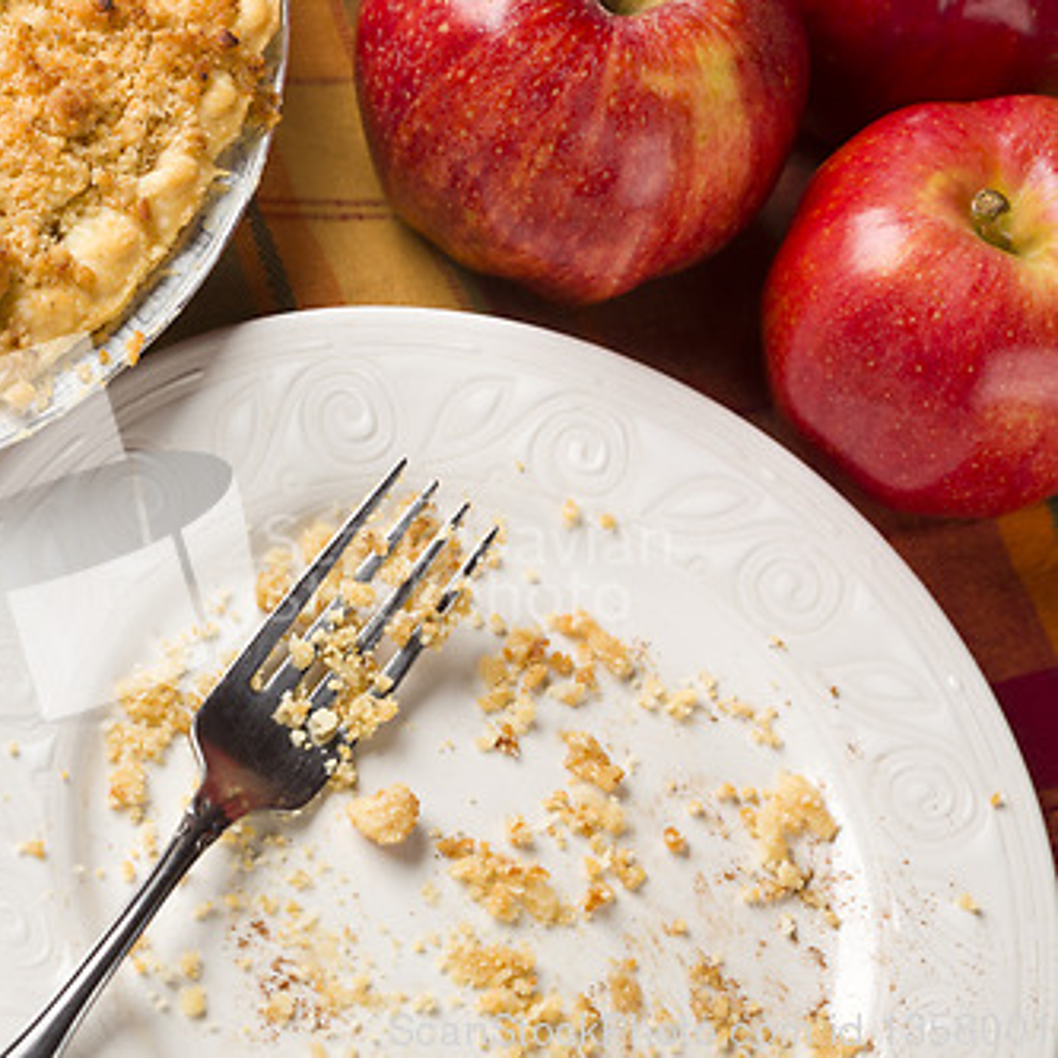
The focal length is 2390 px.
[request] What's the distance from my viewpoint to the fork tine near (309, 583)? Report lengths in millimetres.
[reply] 449 millimetres from the camera.
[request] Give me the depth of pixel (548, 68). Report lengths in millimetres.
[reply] About 441 millimetres.
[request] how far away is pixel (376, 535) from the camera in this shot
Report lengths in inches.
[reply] Close to 18.1 inches.
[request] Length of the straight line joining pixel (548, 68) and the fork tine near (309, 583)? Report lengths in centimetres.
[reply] Around 10.5 centimetres.
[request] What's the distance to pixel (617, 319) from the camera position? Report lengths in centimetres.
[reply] Pixel (617, 319) sits about 49.7 centimetres away.
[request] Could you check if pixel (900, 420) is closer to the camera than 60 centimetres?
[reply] yep
